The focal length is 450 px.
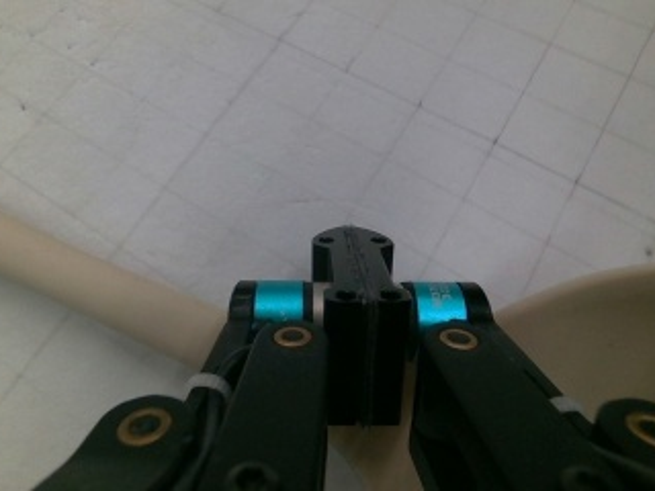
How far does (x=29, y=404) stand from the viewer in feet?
0.338

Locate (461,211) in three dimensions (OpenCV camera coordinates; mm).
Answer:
(35, -9, 119)

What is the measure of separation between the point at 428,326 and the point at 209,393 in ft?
0.127

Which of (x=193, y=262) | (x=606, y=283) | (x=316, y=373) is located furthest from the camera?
(x=193, y=262)

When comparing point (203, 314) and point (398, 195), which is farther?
point (398, 195)

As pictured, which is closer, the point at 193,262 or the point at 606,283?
the point at 606,283

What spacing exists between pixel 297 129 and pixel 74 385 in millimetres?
88

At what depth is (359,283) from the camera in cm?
7.8

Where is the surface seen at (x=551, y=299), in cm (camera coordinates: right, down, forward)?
(4.5, 1.1, 9.1)

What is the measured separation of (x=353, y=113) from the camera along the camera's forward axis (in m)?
0.128

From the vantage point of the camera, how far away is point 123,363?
0.106m

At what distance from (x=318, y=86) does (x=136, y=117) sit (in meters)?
0.055

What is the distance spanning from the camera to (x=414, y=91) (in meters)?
0.131

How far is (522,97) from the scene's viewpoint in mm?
130

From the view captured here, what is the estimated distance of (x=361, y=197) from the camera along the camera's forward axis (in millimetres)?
120

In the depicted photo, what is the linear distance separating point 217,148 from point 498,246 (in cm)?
8.0

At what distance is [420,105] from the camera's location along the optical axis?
0.129 metres
